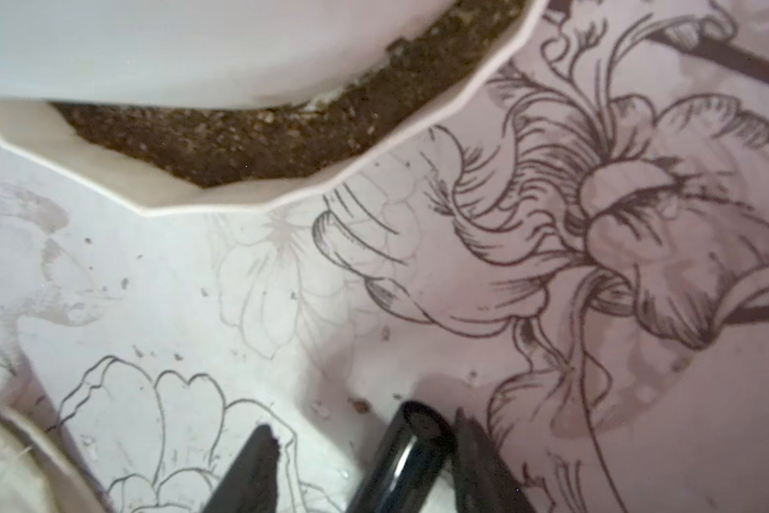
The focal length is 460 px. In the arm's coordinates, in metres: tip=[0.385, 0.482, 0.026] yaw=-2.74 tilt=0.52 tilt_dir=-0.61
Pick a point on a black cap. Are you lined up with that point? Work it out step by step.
Black cap: at (390, 504)
Where the gripper would land: (368, 430)
Error right in the picture ≈ 0.007 m
Error up in the picture ≈ -0.009 m
Picture right, in the arm's axes = (cos(yaw), sin(yaw)) = (cos(-2.74), sin(-2.74)) = (-0.920, -0.391)
Picture up, in the arm's axes = (-sin(yaw), cos(yaw)) = (0.391, -0.920)
Move = error right × picture right + error up × picture up = 0.007 × (-0.920, -0.391) + (-0.009) × (0.391, -0.920) = (-0.010, 0.006) m
New position = tip + move = (0.385, 0.482) + (-0.010, 0.006) = (0.375, 0.488) m
Length of the move = √((-0.010)² + 0.006²) = 0.012 m
Lined up (within 0.02 m)? 0.012 < 0.02, so yes
